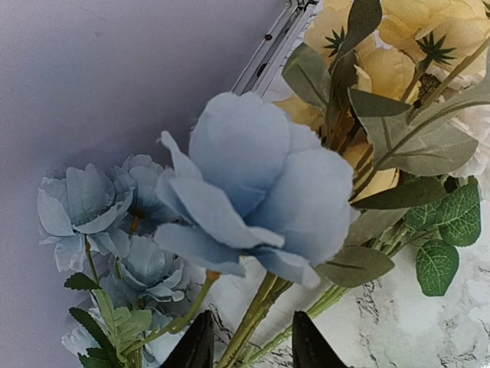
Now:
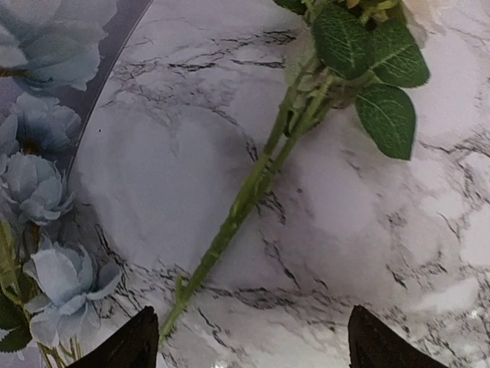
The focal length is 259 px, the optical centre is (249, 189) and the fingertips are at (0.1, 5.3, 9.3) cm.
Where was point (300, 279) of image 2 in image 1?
[379, 361]
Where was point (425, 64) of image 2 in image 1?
[480, 224]
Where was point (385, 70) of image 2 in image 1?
[446, 230]
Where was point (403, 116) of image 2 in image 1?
[448, 268]
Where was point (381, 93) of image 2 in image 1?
[438, 249]
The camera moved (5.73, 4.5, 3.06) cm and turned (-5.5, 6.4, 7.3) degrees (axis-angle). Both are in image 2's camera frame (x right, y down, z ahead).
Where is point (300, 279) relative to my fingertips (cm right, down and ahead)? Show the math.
Match in image 1: (379, 361)
Lens distortion: too large to triangulate
Estimated depth ≈ 11.5 cm
Right of the camera ≈ 2.4 cm
Down from the camera ≈ 4.2 cm
Offset = (right, down, depth) - fingertips = (2.4, 4.2, 11.5) - (0.1, 5.3, 9.3) = (2.3, -1.1, 2.2) cm
If I closed now, would that point be between the fingertips? no
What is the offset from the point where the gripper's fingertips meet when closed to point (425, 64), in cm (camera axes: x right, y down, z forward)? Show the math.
Match in image 1: (480, 224)
Lens distortion: too large to triangulate
Estimated depth ≈ 9.5 cm
Right of the camera ≈ 8.5 cm
Down from the camera ≈ -6.1 cm
Offset = (right, down, depth) - fingertips = (8.5, -6.1, 9.5) - (0.1, 5.3, 9.3) = (8.4, -11.4, 0.2) cm
If I closed now, would that point be between the fingertips? no
